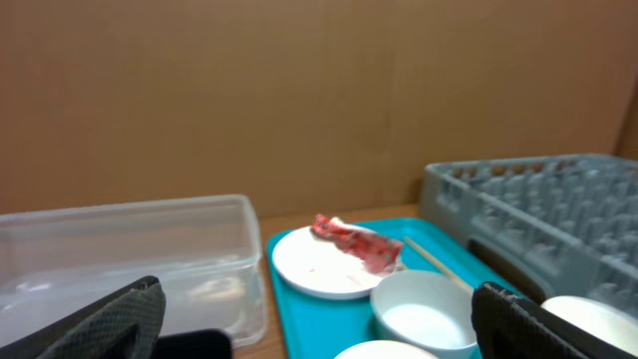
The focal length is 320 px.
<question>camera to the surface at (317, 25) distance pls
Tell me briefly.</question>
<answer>Roughly 564 millimeters.</answer>
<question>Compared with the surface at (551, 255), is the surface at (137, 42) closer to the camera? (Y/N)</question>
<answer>N.</answer>
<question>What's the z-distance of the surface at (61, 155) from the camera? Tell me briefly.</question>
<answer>Roughly 526 millimeters from the viewpoint.</answer>
